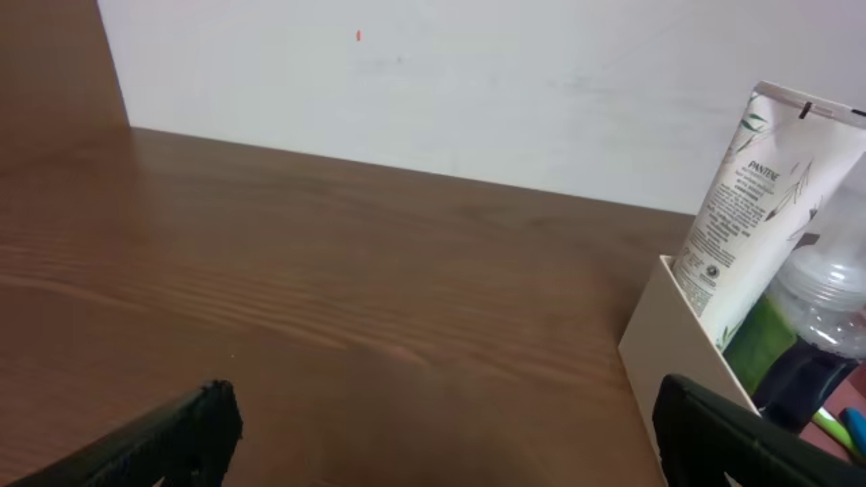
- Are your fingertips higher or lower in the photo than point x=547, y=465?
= higher
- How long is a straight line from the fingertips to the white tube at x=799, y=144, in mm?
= 244
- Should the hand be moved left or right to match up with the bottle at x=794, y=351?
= right
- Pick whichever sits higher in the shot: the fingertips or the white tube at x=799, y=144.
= the white tube at x=799, y=144
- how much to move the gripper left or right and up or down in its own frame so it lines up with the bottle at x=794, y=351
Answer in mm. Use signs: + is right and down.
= (206, 92)
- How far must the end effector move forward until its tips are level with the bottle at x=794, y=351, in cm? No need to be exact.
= 13
